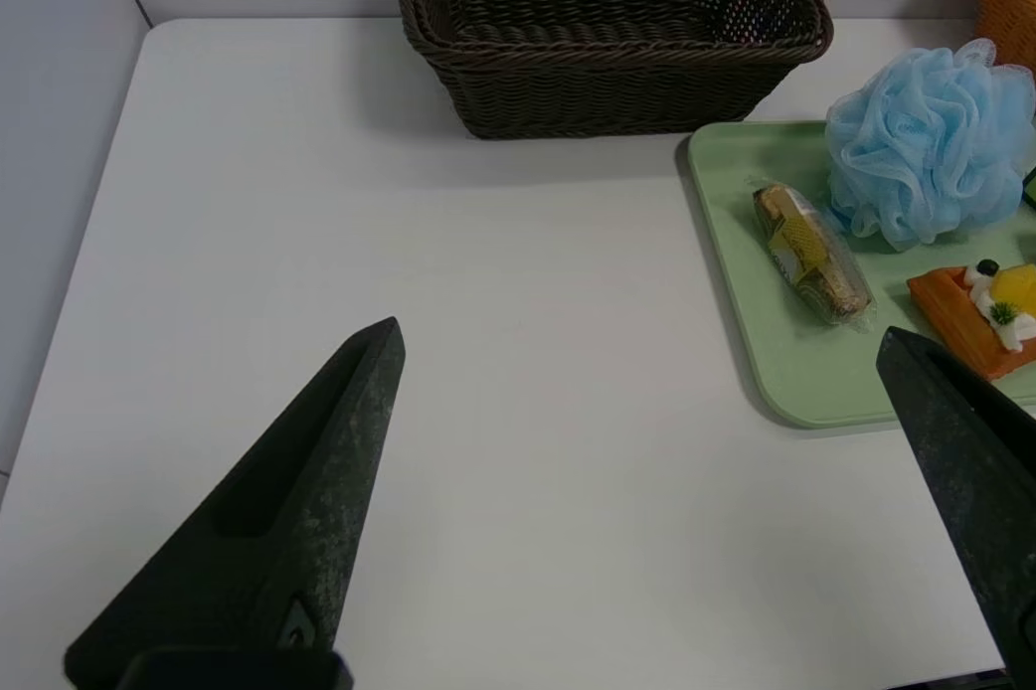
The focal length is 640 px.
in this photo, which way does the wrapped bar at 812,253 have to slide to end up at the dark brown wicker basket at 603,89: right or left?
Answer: left
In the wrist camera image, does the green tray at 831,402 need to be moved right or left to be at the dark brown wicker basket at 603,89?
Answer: left
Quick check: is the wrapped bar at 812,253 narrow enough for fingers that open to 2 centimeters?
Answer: nope
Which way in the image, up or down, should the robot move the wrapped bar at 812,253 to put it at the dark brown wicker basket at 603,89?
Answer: up
